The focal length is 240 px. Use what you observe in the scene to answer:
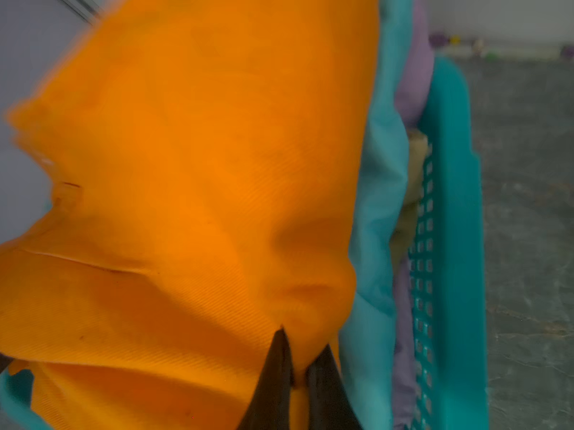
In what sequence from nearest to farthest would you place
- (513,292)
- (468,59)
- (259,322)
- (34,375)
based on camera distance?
(259,322) → (34,375) → (513,292) → (468,59)

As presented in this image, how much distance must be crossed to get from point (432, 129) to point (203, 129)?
126mm

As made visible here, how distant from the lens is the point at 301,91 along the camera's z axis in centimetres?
9.1

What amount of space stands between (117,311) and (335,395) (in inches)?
5.28

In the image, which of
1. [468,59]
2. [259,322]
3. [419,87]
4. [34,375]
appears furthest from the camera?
[468,59]

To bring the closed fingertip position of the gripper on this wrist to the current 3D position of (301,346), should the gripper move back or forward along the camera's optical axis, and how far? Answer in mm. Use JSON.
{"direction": "back", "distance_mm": 19}

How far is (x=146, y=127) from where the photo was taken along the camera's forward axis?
0.135 m

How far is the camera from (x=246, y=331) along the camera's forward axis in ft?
0.385

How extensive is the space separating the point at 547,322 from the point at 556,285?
2.6cm

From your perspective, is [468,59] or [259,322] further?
[468,59]

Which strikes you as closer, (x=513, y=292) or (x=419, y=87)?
(x=419, y=87)

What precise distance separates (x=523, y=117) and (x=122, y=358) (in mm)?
339

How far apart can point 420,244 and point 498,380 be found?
12.2 cm

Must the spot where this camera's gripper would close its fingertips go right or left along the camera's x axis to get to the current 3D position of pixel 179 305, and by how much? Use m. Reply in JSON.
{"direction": "left", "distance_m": 0.066}

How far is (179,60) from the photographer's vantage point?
0.372ft

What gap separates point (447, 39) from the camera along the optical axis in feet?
0.798

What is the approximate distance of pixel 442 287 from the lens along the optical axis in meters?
0.121

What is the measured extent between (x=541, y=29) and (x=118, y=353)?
0.397 metres

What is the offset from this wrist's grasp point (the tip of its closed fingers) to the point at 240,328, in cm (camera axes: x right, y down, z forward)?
(-3.0, 0.2, 2.5)

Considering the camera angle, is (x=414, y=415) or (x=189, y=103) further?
(x=414, y=415)

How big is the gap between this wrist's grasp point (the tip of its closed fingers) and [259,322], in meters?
0.024

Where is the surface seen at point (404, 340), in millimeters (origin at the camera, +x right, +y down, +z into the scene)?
(78, 77, 158)

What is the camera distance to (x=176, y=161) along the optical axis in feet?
0.424

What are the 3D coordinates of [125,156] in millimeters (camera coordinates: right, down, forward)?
(-98, -34, 149)

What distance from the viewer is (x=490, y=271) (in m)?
0.190

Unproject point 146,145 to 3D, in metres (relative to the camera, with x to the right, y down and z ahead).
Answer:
(-0.079, -0.037, 0.138)

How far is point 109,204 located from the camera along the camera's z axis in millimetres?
164
